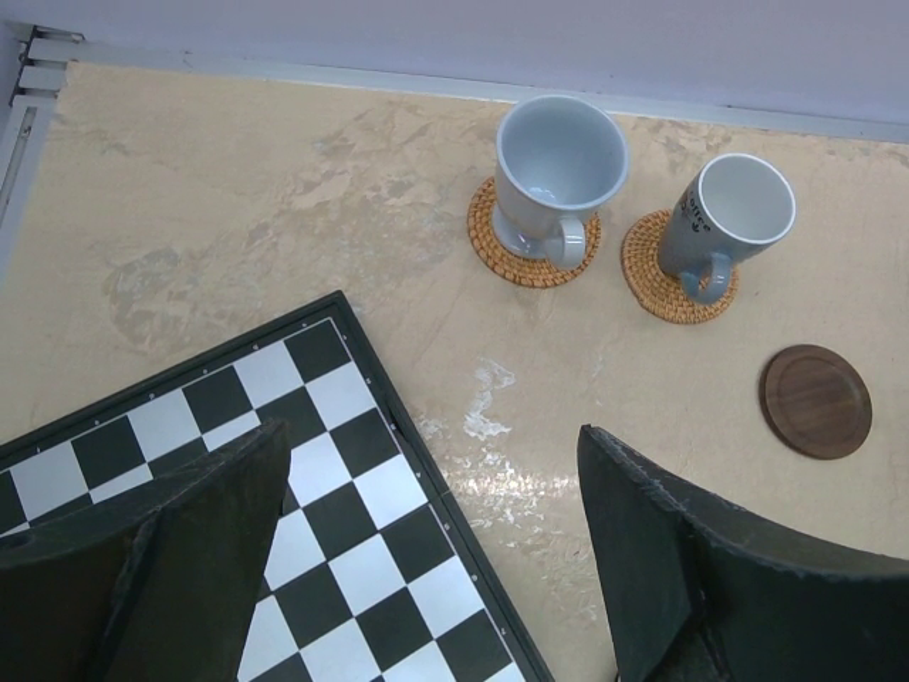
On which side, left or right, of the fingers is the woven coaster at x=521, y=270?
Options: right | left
right
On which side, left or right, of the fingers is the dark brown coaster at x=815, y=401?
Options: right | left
right
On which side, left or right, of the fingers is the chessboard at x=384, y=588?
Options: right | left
left
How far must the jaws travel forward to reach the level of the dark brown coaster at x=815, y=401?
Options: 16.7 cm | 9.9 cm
16.7 cm
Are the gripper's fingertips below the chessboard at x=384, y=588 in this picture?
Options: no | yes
no
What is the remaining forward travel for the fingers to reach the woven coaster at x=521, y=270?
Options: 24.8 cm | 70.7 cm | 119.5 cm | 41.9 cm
24.8 cm
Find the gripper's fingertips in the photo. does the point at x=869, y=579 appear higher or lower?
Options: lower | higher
lower
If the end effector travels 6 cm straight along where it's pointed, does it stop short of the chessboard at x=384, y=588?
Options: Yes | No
No
